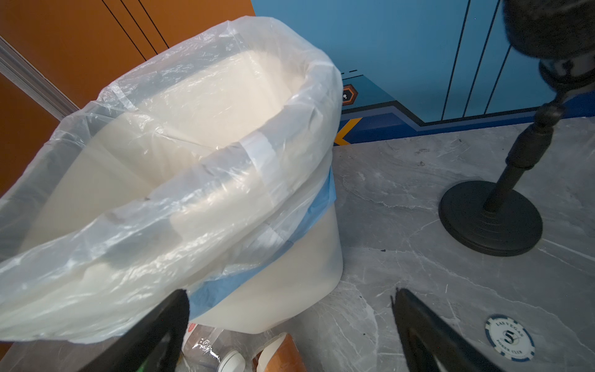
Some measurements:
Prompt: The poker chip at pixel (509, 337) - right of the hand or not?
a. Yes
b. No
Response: a

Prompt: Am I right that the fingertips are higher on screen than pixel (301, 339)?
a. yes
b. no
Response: a

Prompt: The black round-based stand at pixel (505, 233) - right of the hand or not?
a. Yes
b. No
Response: a

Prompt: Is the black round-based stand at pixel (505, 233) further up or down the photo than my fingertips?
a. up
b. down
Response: a

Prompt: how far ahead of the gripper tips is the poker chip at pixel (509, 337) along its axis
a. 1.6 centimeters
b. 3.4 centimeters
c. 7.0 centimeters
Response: c

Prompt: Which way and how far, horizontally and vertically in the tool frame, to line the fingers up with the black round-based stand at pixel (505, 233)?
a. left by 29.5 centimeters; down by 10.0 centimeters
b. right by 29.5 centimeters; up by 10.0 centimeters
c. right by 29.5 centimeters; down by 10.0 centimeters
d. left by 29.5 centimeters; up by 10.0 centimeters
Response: c

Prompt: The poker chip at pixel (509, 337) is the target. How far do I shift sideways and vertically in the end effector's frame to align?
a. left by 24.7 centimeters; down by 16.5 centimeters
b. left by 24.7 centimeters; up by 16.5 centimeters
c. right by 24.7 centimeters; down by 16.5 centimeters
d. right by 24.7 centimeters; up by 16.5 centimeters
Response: c

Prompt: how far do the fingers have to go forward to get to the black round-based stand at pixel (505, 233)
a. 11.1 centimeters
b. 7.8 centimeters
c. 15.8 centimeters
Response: c

